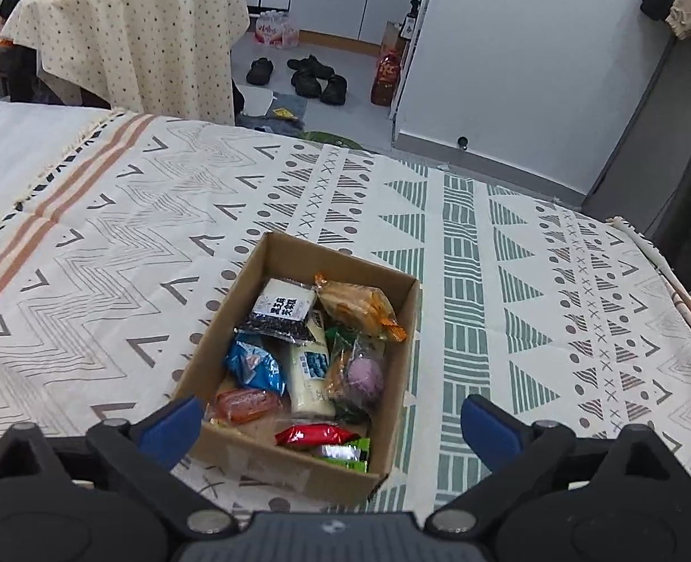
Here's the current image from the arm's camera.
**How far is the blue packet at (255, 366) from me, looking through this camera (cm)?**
34.9

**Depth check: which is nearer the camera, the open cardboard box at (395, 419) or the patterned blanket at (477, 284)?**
open cardboard box

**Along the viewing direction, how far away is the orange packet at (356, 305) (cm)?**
35.2

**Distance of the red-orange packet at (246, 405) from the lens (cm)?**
34.1

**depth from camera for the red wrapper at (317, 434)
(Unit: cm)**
32.4

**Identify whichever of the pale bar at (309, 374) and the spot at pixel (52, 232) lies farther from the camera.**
spot at pixel (52, 232)

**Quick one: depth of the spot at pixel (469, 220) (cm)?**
64.9

